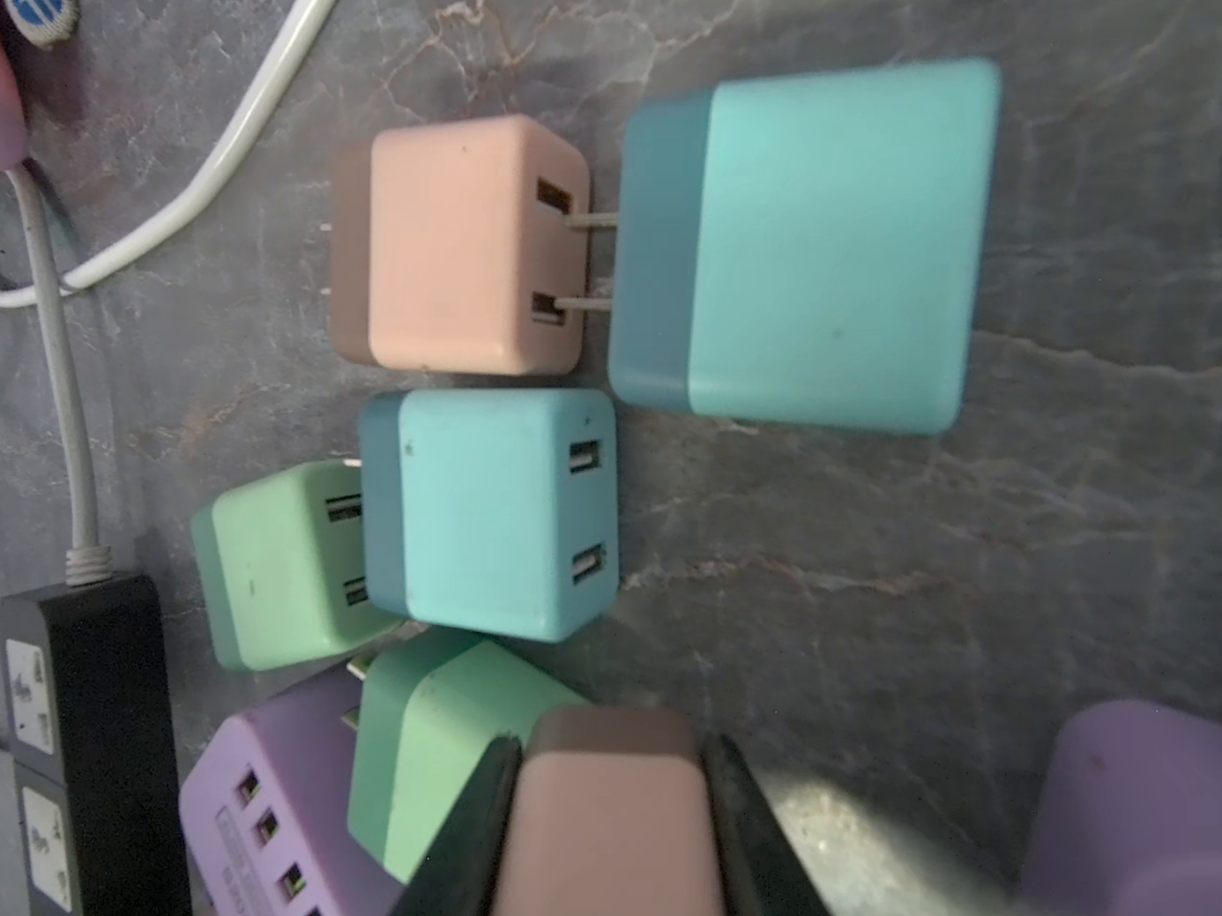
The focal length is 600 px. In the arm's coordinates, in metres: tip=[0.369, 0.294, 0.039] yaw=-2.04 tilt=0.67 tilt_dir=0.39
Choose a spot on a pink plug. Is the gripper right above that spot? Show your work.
Pink plug: at (603, 837)
Spot straight below the gripper: (665, 702)
Offset right in the image ≈ 0.012 m (measured parallel to the ground, though from here the point appears left of the landing spot)
Offset up in the image ≈ 0.006 m (measured parallel to the ground, though from here the point appears below the landing spot)
Image right, in the arm's axes = (cos(yaw), sin(yaw)) = (cos(-2.04), sin(-2.04)) = (-0.452, -0.892)
Image up, in the arm's axes = (-sin(yaw), cos(yaw)) = (0.892, -0.452)
Move = offset right * image right + offset up * image up = 0.012 * (-0.452, -0.892) + 0.006 * (0.892, -0.452) = (0.000, -0.013) m
New position = tip + move = (0.369, 0.294) + (0.000, -0.013) = (0.369, 0.281) m
Length of the move = sqrt(0.000^2 + (-0.013)^2) = 0.013 m
Lined up (within 0.02 m)? 0.013 < 0.02, so yes
